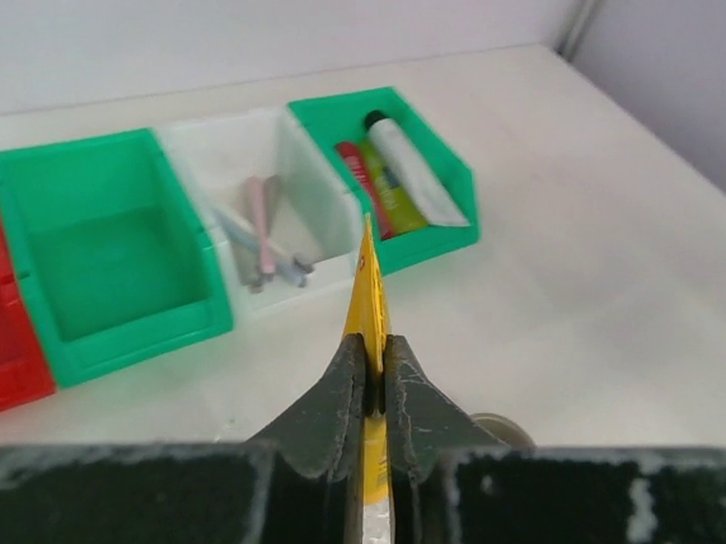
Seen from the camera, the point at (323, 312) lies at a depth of 46.8 centimeters.
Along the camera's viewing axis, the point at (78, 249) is 46.0 centimeters out.
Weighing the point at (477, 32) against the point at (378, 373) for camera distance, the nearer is the point at (378, 373).
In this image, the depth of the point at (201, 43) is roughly 59.7 centimeters.
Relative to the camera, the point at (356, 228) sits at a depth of 44.5 centimeters.
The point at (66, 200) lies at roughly 45.5 centimeters from the camera.
